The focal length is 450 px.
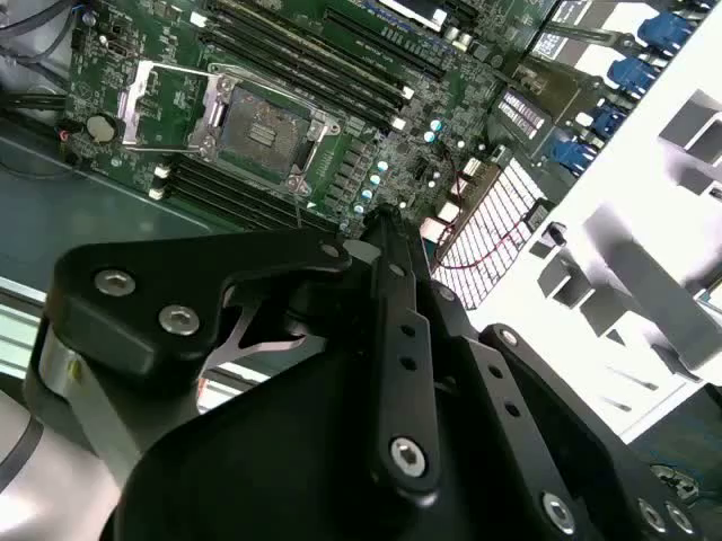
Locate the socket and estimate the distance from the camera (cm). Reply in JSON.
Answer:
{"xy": [265, 126], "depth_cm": 33.6}

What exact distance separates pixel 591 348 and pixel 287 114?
382 millimetres

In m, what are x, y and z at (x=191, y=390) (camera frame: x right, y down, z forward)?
(-0.029, 0.021, 0.077)

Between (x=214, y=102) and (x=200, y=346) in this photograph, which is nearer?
(x=200, y=346)

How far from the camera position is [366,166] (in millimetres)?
350

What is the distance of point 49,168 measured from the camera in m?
0.343

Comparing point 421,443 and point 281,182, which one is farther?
point 281,182

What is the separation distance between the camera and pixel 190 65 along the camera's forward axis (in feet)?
1.042

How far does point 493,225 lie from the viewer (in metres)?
0.285

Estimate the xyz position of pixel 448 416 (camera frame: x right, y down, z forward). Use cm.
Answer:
(1.8, 3.0, 8.9)

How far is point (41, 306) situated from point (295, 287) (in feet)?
0.693

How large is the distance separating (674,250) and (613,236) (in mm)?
59

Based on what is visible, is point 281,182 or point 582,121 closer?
point 582,121

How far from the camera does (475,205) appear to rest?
32.7 centimetres

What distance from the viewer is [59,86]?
13.36 inches

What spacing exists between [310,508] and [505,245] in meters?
0.214

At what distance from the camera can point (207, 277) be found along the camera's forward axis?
8.7 centimetres

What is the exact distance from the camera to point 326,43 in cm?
30.5
